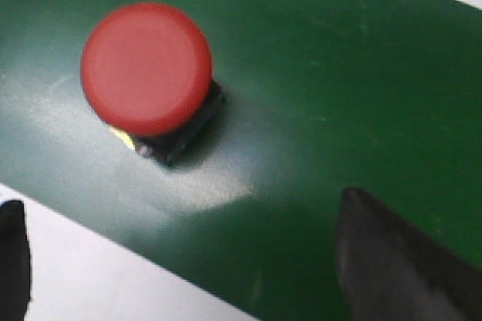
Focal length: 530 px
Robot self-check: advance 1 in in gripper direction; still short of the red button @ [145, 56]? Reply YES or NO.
YES
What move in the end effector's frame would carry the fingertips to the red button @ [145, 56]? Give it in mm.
11 mm to the left / 29 mm up / 41 mm forward
